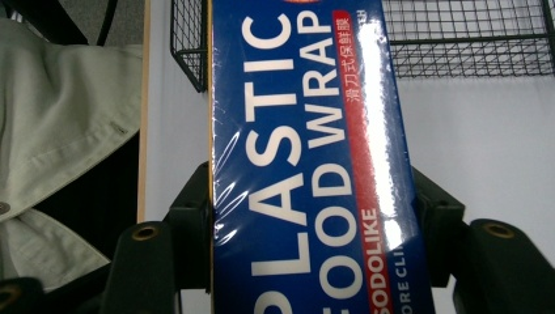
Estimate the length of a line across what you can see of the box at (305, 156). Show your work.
True size ≈ 4.5 cm
Edges: (212, 158), (407, 155)
Size in pixels = √((407 − 212)² + (158 − 155)²) = 195 px
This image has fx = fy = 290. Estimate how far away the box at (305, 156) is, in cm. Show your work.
Depth = focal length × true size / size in pixels = 290 × 4.5 / 195 = 6.7 cm
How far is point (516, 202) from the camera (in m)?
0.266
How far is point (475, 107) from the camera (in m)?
0.282
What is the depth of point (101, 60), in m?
0.371
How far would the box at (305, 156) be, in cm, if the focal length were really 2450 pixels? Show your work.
Depth = focal length × true size / size in pixels = 2450 × 4.5 / 195 = 56.5 cm
